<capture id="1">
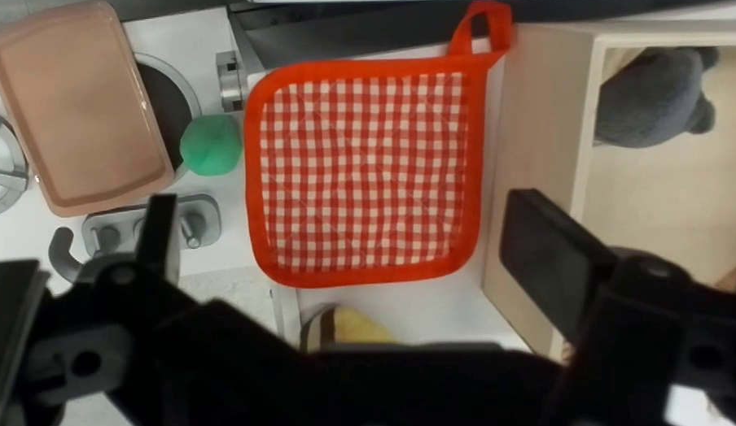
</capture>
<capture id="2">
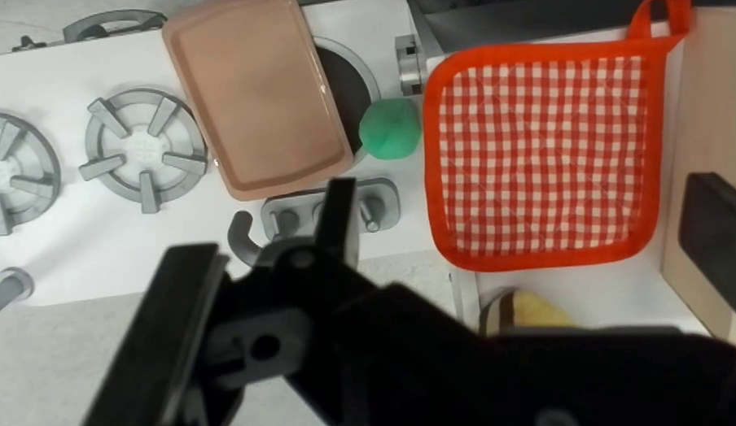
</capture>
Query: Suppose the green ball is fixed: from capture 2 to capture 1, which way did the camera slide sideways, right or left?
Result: Right.
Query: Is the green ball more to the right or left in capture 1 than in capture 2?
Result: Left.
